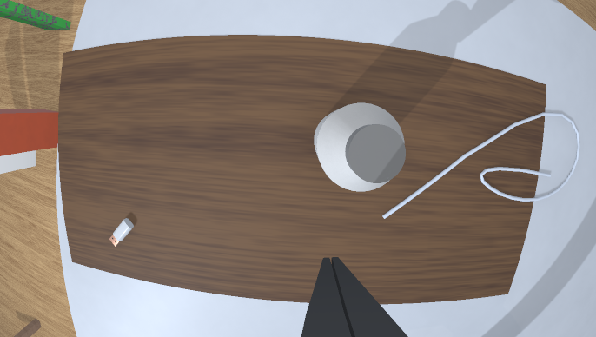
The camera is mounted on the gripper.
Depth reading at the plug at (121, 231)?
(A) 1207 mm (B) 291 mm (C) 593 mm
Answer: B
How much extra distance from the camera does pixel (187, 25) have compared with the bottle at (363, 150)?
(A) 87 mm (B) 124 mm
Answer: B
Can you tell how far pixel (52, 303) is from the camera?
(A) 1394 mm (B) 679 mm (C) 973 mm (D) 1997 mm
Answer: A
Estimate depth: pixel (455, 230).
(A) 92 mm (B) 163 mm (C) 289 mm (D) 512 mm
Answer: C
